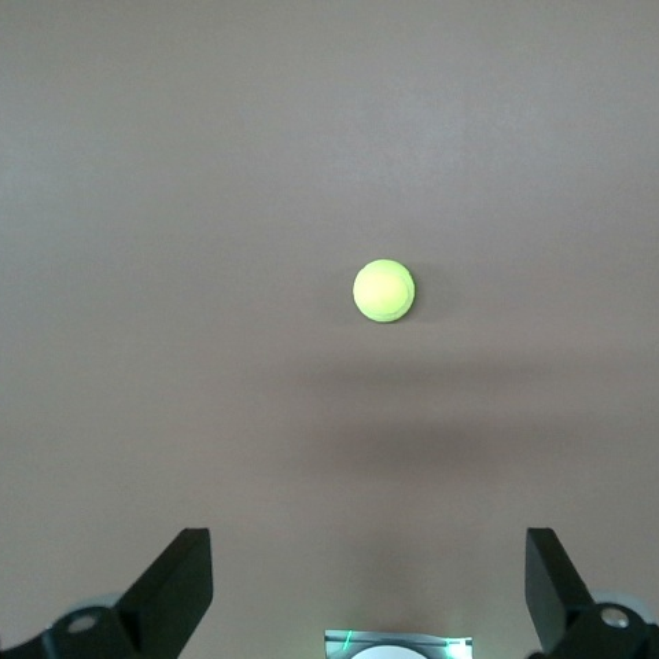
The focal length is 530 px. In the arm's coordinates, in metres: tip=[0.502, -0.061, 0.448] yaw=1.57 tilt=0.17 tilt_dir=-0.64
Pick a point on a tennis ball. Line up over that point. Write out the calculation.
Tennis ball: pixel (382, 284)
Spot straight below the gripper: (435, 301)
Offset right in the image ≈ -0.052 m
Offset up in the image ≈ 0.026 m
Image right, in the arm's axes = (cos(yaw), sin(yaw)) = (cos(1.57), sin(1.57)) = (0.001, 1.000)
Image up, in the arm's axes = (-sin(yaw), cos(yaw)) = (-1.000, 0.001)
Move = offset right · image right + offset up · image up = -0.052 · (0.001, 1.000) + 0.026 · (-1.000, 0.001) = (-0.026, -0.052) m
Goal = tip + move = (0.502, -0.061) + (-0.026, -0.052) = (0.476, -0.113) m
Distance to move = √((-0.026)² + (-0.052)²) = 0.058 m
Lined up already (within 0.02 m)? 0.058 ≥ 0.02, so no
